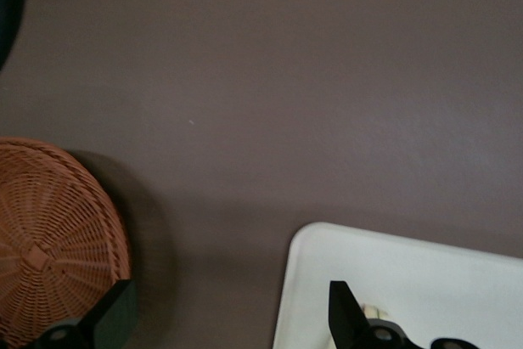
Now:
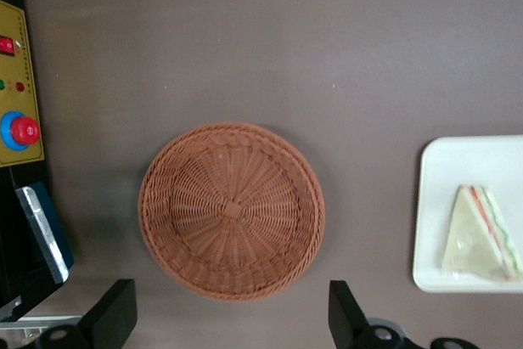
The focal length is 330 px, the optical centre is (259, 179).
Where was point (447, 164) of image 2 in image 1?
[325, 261]
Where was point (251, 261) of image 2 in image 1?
hidden
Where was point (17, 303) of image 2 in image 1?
out of view
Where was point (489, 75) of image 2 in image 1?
[398, 145]
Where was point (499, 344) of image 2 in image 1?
out of view
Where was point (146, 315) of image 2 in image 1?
out of view
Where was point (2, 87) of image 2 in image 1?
out of view
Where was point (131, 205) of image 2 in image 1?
out of view
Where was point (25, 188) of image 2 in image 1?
out of view
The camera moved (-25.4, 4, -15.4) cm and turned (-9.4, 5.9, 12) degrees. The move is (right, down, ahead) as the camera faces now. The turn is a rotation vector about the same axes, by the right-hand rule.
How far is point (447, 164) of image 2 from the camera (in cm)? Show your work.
In image 1: (325, 261)
Lens distortion: small
Corrected for the turn = (325, 261) rotated by (9.4, -5.9, -12) degrees = (299, 193)
Parallax in x = 299 - 447 = -148 px
Pixels from centre = 299 - 259 = 40 px
Depth = (focal length * move right - pixels from centre * move ahead) / parallax = (330 * (-25.4) - 40 * (-15.4)) / (-148) = (-8382 - (-616)) / (-148) = -7766 / (-148) = 52.5 cm
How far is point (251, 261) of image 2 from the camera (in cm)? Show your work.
In image 1: hidden, so can't triangulate
Depth ~ 56.7 cm
